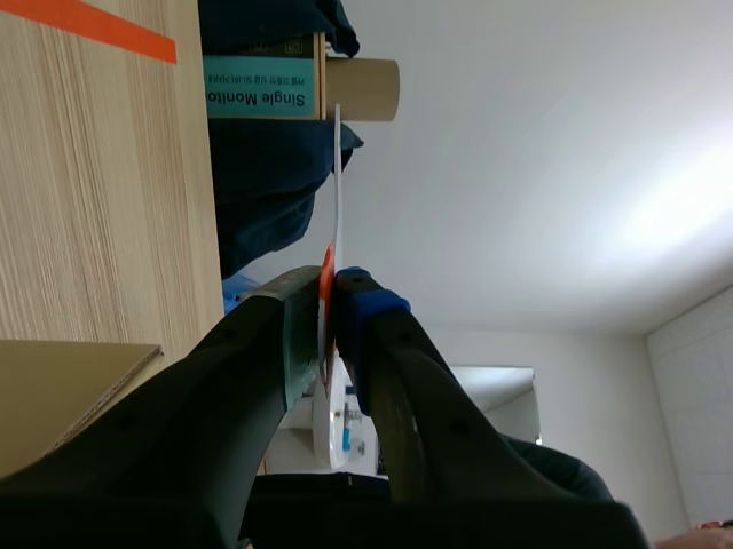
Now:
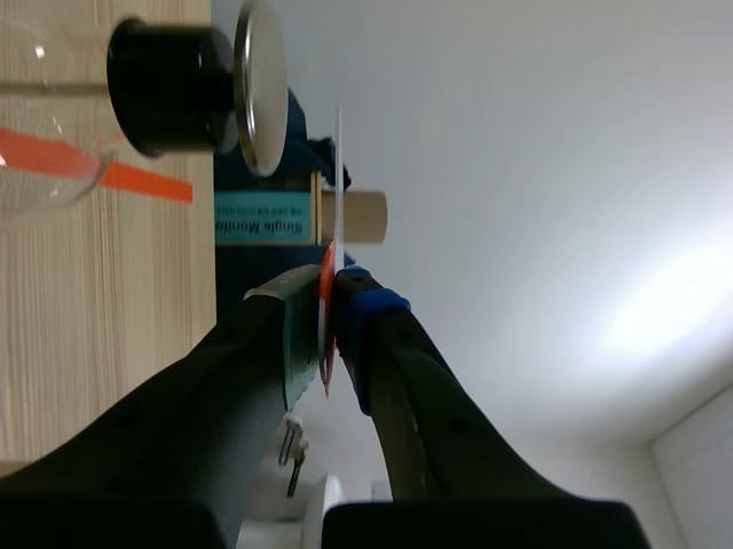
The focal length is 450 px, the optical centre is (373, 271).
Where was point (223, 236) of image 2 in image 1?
[217, 108]
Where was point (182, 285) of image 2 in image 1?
[172, 159]
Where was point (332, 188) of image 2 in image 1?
[338, 54]
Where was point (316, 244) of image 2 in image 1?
[320, 118]
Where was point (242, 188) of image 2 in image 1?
[235, 51]
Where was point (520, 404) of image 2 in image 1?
[523, 297]
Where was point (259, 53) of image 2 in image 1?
out of view
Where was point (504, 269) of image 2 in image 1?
[520, 158]
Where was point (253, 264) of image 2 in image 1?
[251, 140]
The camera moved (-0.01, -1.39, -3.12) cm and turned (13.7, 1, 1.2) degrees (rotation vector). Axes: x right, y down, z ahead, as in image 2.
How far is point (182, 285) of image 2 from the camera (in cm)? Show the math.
In image 1: (172, 159)
Lens distortion: small
Corrected for the turn = (172, 159) rotated by (-13.7, -1, -1.2) degrees = (167, 273)
Shift in x = 167 - 182 = -15 px
Pixels from centre = 167 - 373 = -206 px
Depth = (focal length · move right - pixels from centre · move ahead) / shift = (450 · (-0.01) - (-206) · (-3.12)) / (-15) = (-4.5 - 642.72) / (-15) = -647.22 / (-15) = 43.1 cm
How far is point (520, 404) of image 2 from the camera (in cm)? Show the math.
In image 1: (523, 297)
Lens distortion: small
Corrected for the turn = (523, 297) rotated by (-13.7, -1, -1.2) degrees = (522, 405)
Shift in x = 522 - 520 = 2 px, too small to triangulate
Depth ≈ 202.7 cm
